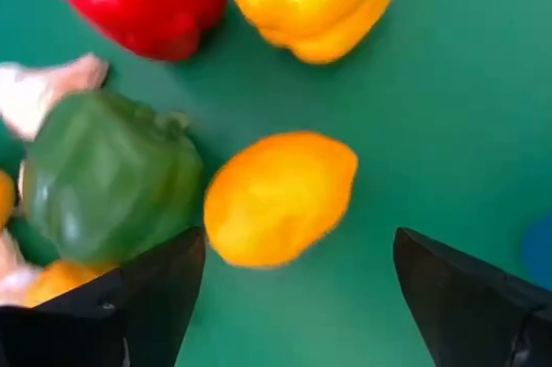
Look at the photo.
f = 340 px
From where this photo was taken, how far away is the green pepper, in millimetres?
Answer:
144 mm.
Let's figure out how wide the green pepper is. Answer in millimetres.
Answer:
80 mm.
The orange-yellow citrus — depth, in millimetres?
Answer:
133 mm.
